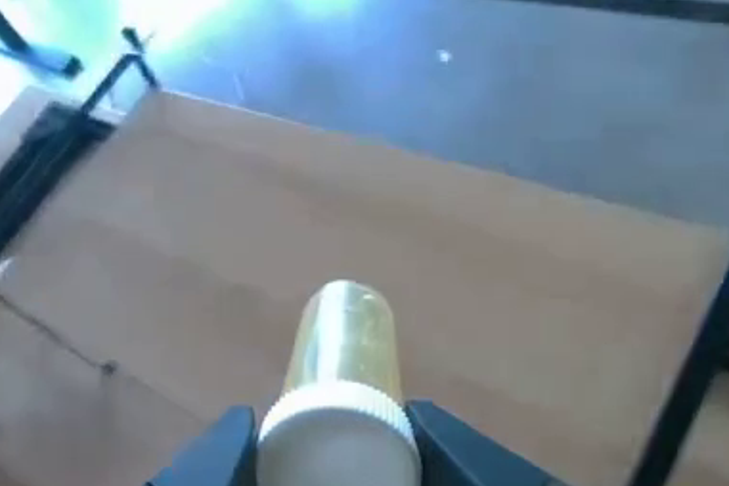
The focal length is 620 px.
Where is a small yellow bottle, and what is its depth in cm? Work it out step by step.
Position in the image: (337, 463)
Edges: (268, 412), (402, 412)
Span in the image = 402 − 268 = 134 px
Physical span ≈ 2.0 cm
Depth = focal length × physical span / span in the image = 620 × 2.0 / 134 = 9.3 cm
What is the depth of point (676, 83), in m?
1.44
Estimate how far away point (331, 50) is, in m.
1.85
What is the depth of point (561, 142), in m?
1.46
